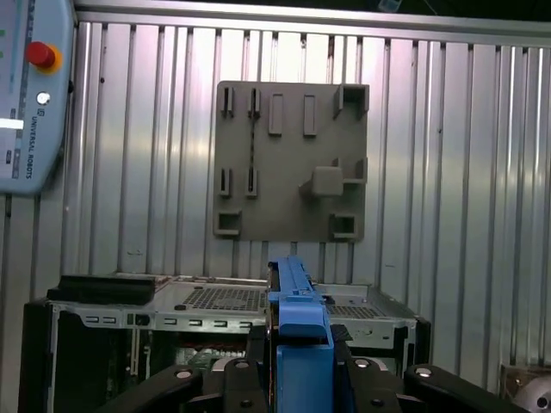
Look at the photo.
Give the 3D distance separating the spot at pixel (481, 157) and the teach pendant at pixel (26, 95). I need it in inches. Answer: Somewhere around 24.4 in.
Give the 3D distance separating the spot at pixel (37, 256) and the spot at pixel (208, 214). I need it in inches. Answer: Somewhere around 9.7 in.
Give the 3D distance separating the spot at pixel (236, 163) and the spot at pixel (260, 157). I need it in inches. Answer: Somewhere around 1.3 in.
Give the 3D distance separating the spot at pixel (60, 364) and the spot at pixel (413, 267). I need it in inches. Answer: Somewhere around 17.0 in.
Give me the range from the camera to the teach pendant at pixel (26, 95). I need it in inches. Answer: Around 17.1 in.
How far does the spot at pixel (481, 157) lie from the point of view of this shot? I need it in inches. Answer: Depth: 19.0 in.
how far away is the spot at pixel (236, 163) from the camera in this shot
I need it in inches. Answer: I'd estimate 18.4 in.
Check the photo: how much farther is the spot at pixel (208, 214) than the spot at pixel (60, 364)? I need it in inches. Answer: The spot at pixel (208, 214) is farther by 6.5 in.
